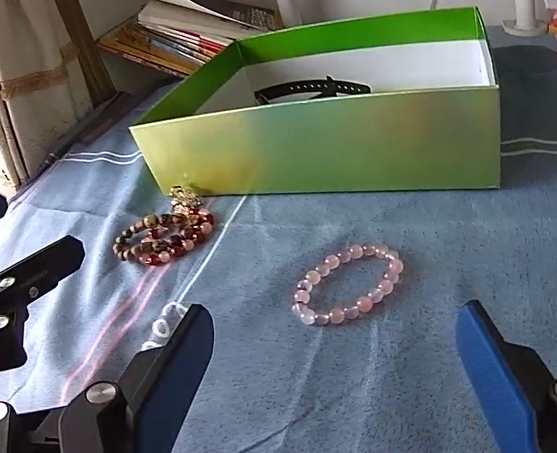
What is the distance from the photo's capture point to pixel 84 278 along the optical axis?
0.30 m

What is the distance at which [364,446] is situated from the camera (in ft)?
0.50

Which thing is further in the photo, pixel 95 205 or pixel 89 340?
pixel 95 205

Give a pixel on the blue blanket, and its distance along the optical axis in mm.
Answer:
(411, 437), 148 mm

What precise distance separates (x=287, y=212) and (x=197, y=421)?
6.16 inches

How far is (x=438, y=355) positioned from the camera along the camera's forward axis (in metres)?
0.17

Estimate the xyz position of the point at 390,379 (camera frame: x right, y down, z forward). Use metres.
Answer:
(0.049, 0.070, 0.173)

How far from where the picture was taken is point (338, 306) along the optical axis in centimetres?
21.3

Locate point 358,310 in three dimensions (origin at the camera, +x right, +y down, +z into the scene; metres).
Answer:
(0.040, 0.043, 0.205)

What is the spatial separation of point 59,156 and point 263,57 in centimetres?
35.0

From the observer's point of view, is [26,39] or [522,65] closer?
[522,65]

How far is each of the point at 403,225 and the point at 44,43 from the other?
54.8cm

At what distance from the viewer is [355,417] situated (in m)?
0.17

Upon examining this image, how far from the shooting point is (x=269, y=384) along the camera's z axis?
192 millimetres

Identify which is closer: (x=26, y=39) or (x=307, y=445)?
(x=307, y=445)

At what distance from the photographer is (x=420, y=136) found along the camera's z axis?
0.23 meters

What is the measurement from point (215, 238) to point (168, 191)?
8.7 cm

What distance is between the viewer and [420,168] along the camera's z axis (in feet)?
0.81

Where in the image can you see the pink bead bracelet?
[349,284]
